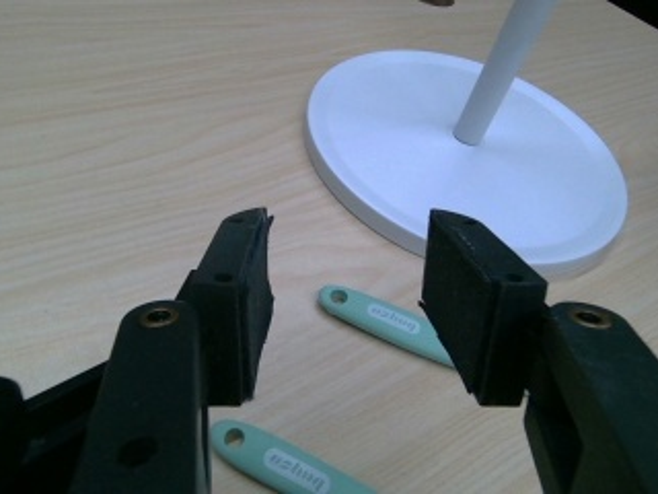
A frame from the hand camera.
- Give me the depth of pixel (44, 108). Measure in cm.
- 25.5 centimetres.
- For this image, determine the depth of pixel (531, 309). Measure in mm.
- 80 millimetres.
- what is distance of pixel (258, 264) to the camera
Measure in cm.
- 9.2 centimetres.
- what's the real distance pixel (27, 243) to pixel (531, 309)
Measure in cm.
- 20.9 centimetres.
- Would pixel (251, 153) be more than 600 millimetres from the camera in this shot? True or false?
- False.
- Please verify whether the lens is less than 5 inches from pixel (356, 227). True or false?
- False.
